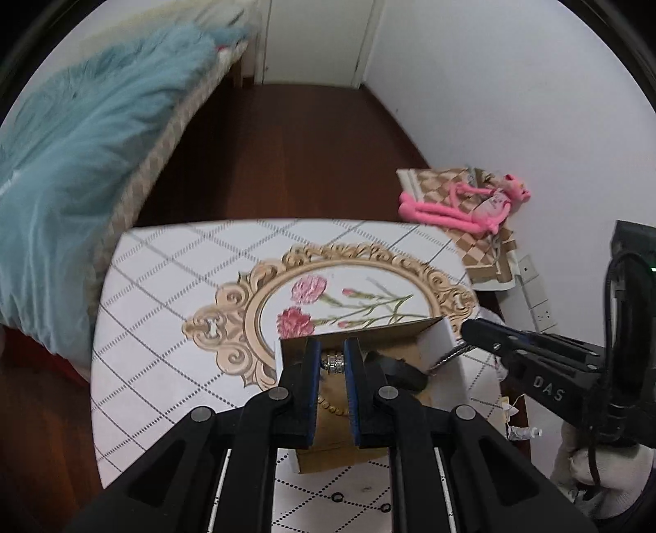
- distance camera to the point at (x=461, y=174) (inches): 33
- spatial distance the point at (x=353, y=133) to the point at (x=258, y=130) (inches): 23
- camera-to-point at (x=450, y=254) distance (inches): 15
